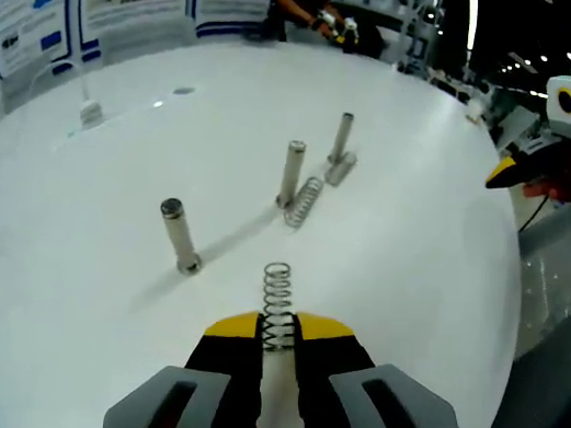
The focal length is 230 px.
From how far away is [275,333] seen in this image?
0.117 meters

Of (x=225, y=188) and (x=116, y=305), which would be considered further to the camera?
(x=225, y=188)

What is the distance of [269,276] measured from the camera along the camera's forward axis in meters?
0.147

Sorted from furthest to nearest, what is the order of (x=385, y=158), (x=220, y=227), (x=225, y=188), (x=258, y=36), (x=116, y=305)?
1. (x=258, y=36)
2. (x=385, y=158)
3. (x=225, y=188)
4. (x=220, y=227)
5. (x=116, y=305)

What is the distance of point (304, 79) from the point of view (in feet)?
1.568

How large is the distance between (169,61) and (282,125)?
52.6cm

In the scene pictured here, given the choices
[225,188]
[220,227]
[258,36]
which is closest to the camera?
[220,227]

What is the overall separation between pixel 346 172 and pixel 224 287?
0.548 ft

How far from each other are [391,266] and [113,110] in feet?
1.433

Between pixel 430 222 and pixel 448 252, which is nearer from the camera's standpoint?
pixel 448 252

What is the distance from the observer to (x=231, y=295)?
5.32 inches

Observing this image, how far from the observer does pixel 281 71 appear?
1.650 feet

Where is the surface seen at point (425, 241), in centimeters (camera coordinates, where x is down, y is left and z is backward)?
(2.7, -13.4, -19.2)

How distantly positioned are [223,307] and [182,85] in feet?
1.346

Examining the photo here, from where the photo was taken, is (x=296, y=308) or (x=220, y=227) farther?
(x=220, y=227)

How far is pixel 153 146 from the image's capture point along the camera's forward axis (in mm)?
222

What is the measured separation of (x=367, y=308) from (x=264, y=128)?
0.761ft

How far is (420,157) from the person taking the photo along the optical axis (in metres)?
0.308

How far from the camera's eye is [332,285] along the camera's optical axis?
151mm

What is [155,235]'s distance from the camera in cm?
15.1

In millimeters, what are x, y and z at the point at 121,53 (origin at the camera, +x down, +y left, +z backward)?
(-603, 610, -549)

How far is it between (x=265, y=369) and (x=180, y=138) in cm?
24.3

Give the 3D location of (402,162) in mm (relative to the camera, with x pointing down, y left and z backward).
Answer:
(-68, -160, -282)
